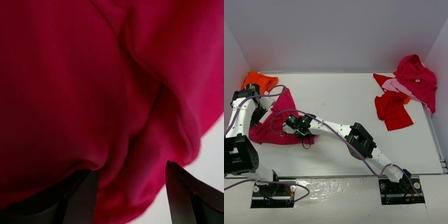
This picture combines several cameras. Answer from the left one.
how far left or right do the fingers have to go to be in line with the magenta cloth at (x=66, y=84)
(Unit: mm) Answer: left by 29
